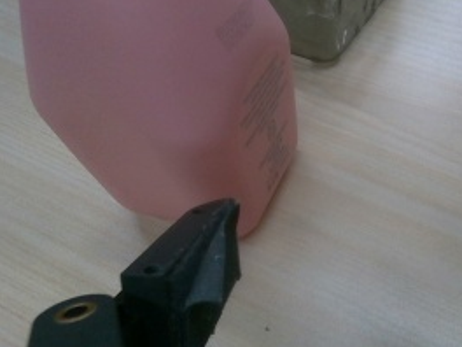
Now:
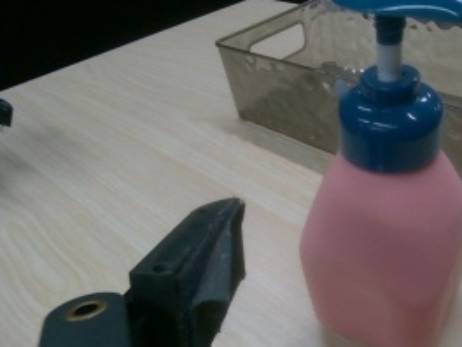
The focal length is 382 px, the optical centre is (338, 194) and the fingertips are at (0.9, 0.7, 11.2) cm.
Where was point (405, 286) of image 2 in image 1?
[176, 124]
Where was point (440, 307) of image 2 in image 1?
[242, 156]
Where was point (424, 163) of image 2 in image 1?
out of view
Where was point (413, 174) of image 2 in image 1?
out of view
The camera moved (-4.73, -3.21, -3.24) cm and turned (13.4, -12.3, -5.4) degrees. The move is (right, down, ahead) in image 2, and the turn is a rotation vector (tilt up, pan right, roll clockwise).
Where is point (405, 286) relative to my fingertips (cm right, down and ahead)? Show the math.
Same point in image 1: (176, 124)
Lens distortion: small
Corrected for the turn = (176, 124) rotated by (-13.4, 12.3, 5.4) degrees = (271, 206)
Disparity in x = 271 - 405 = -134 px
Pixels from centre = 271 - 338 = -67 px
Depth = (focal length × move right - pixels from centre × move ahead) / disparity = (382 × (-4.73) - (-67) × (-3.24)) / (-134) = (-1806.86 - 217.08) / (-134) = -2023.94 / (-134) = 15.1 cm
Right of the camera = (x - centre x) × depth / focal length = (405 - 338) × 15.1 / 382 = 2.6 cm
Down from the camera = (y - centre y) × depth / focal length = (286 - 194) × 15.1 / 382 = 3.6 cm
Offset = (right, down, depth) - fingertips = (2.6, 3.6, 15.1) - (0.9, 0.7, 11.2) = (1.7, 2.9, 3.9) cm
If I closed now, would that point be between the fingertips? no
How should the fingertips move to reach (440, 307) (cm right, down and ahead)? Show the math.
Same point in image 1: (242, 156)
Lens distortion: small
Corrected for the turn = (242, 156) rotated by (-13.4, 12.3, 5.4) degrees = (326, 241)
Disparity in x = 326 - 440 = -114 px
Pixels from centre = 326 - 338 = -12 px
Depth = (focal length × move right - pixels from centre × move ahead) / disparity = (382 × (-4.73) - (-12) × (-3.24)) / (-114) = (-1806.86 - 38.88) / (-114) = -1845.74 / (-114) = 16.2 cm
Right of the camera = (x - centre x) × depth / focal length = (440 - 338) × 16.2 / 382 = 4.3 cm
Down from the camera = (y - centre y) × depth / focal length = (307 - 194) × 16.2 / 382 = 4.8 cm
Offset = (right, down, depth) - fingertips = (4.3, 4.8, 16.2) - (0.9, 0.7, 11.2) = (3.4, 4.1, 5.0) cm
If I closed now, would that point be between the fingertips? no
